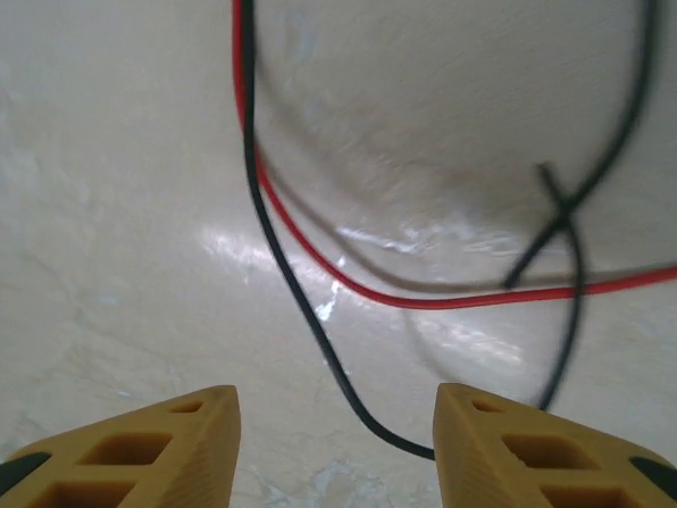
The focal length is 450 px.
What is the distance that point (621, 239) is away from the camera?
12.4cm

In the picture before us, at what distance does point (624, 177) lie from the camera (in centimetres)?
11.9

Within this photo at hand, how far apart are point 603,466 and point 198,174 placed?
0.14m

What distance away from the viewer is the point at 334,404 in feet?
0.56

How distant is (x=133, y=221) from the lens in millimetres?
169

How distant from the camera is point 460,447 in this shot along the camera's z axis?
0.08 metres

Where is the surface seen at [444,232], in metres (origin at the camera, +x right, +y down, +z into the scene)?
(0.033, -0.007, 0.137)

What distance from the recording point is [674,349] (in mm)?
130

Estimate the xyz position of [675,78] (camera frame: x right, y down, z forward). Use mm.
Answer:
(83, -43, 109)

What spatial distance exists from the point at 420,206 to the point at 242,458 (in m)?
0.14

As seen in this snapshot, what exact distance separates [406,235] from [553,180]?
4.5 cm

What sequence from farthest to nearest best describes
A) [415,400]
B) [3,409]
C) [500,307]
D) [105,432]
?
[3,409] → [415,400] → [500,307] → [105,432]

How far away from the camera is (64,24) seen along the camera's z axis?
0.15 metres

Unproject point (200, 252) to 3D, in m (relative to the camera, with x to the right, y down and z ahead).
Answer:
(-0.051, 0.000, 0.165)

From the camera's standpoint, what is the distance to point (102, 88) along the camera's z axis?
154mm

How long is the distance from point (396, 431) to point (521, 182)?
0.10 meters

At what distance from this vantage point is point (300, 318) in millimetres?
162

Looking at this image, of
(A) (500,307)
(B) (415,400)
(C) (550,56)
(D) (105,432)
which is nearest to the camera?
(D) (105,432)

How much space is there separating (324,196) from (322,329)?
49mm

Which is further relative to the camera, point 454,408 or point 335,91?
point 335,91

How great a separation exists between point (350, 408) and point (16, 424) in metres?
0.19

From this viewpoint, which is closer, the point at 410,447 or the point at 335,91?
the point at 335,91
